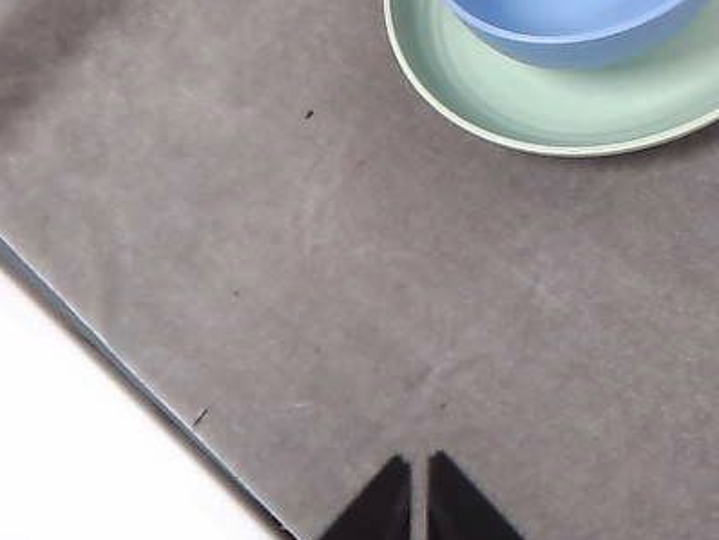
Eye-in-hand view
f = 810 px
Between point (636, 2) and the plate at (618, 107), the distance is 5.3 centimetres.
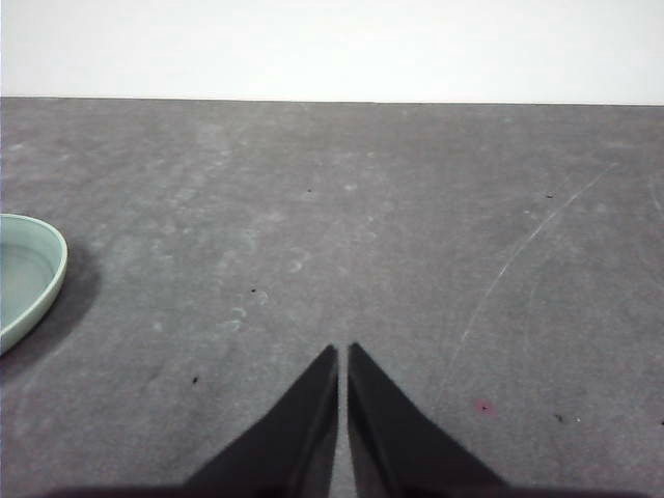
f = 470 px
Between the thin pale scratch at (517, 253) and the green plate at (26, 272), the distance is 37.5 centimetres.
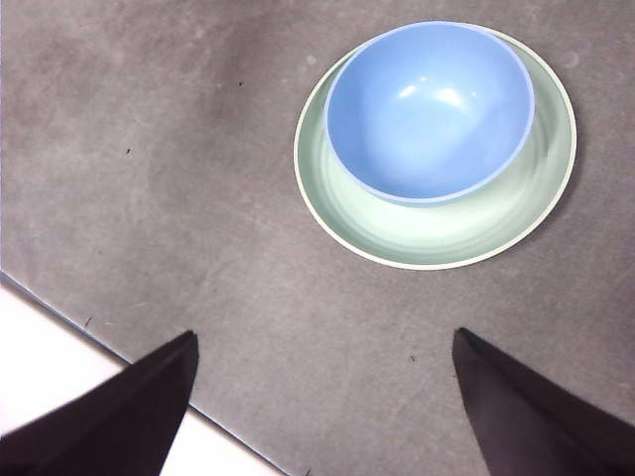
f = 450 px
Between the blue bowl at (429, 110) and the green plate at (437, 231), the distance is 10.5 centimetres.
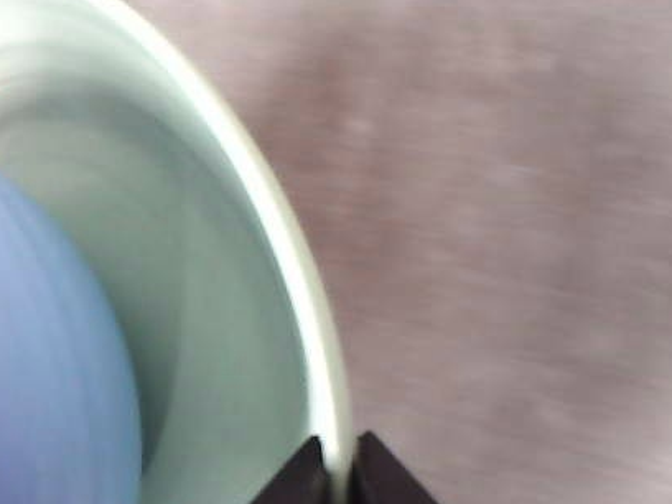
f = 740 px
Between point (564, 201) and point (104, 101), the distance is 15.2 centimetres.
